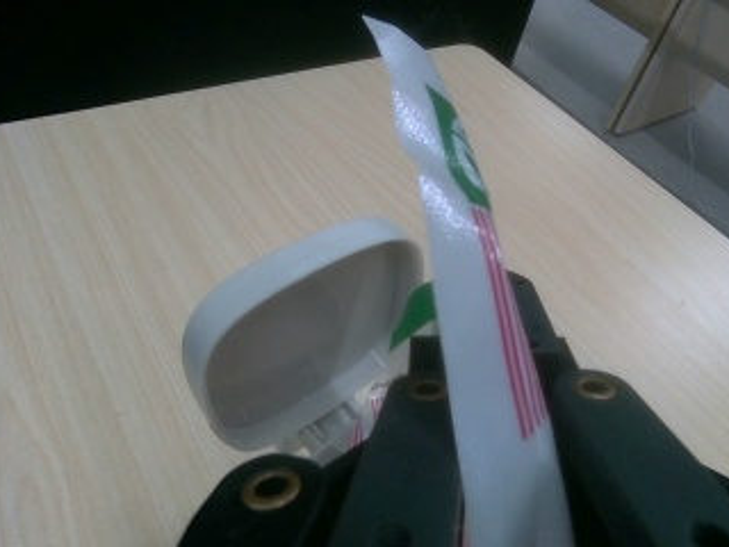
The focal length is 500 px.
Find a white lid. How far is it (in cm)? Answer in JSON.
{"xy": [292, 324], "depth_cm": 13.2}
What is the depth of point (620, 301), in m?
0.383
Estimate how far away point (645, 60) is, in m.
1.653
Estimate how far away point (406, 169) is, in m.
0.432
